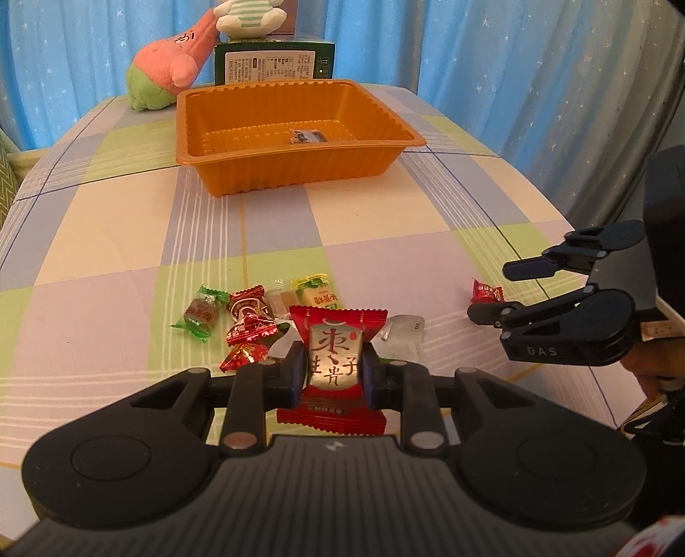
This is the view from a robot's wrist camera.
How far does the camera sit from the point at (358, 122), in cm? 43.4cm
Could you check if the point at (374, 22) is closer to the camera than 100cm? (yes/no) yes
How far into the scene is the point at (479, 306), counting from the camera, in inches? 9.2in
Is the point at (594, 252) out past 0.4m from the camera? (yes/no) no
